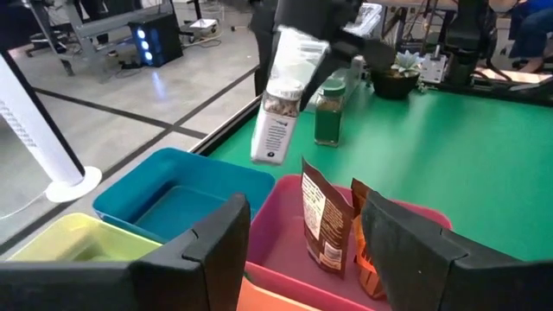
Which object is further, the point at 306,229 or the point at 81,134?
the point at 81,134

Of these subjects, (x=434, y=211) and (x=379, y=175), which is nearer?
(x=434, y=211)

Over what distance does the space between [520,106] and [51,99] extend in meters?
3.393

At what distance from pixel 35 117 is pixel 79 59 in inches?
75.48

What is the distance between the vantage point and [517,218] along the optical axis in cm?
35.2

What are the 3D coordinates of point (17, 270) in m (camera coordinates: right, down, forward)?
(-0.033, 0.014, 0.035)

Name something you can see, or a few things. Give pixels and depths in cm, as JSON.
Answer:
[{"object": "white-capped jar", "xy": [281, 103], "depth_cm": 31.6}]

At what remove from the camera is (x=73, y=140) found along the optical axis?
207.1 cm

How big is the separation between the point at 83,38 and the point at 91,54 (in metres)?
0.164

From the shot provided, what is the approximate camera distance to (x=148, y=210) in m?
0.387

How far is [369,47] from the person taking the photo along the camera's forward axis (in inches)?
10.50

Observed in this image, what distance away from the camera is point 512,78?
2.081 ft

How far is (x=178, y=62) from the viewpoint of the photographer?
10.640ft

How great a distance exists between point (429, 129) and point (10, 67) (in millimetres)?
1674

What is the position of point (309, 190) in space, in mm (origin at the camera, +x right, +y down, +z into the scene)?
(29, 31, 271)

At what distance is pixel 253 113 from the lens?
58.3 cm

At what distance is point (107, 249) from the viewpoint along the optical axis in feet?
1.043

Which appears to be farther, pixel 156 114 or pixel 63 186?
pixel 156 114
